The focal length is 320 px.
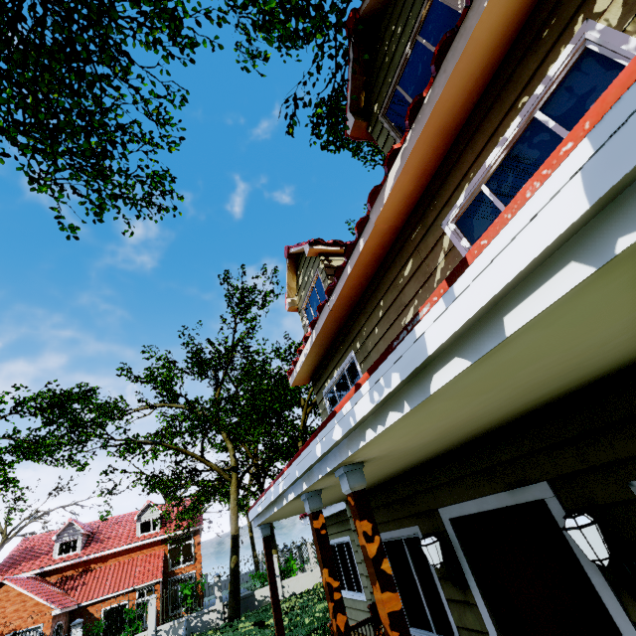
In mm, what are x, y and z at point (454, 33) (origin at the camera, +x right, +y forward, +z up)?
(1387, 3229, 2891)

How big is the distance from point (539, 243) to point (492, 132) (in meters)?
3.11

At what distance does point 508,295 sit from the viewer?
3.69ft

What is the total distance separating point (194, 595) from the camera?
26484mm

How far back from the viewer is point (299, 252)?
8.80m

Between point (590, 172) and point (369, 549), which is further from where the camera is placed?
point (369, 549)

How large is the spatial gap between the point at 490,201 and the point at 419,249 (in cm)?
111

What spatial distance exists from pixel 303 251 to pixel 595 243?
7.93 meters

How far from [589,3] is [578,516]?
4012 mm

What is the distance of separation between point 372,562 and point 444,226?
11.6 feet

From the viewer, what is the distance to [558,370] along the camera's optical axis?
1808mm

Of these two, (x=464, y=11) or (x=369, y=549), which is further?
(x=464, y=11)

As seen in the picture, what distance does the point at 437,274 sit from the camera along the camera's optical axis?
4.10 meters

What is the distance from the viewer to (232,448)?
21547 millimetres

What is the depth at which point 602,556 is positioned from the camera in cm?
233

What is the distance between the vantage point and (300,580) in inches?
754

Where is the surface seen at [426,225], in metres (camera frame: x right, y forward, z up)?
(1.45, 4.23, 1.24)

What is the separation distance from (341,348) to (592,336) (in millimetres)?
5386

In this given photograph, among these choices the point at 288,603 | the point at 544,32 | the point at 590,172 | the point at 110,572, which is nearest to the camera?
the point at 590,172

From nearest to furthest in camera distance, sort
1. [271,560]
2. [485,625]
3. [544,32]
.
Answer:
[544,32] → [485,625] → [271,560]

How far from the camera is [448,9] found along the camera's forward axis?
3.82m

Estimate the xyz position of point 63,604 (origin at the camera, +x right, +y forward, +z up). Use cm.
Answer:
(-1696, 2116, -1907)

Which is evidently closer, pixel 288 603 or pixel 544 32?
pixel 544 32
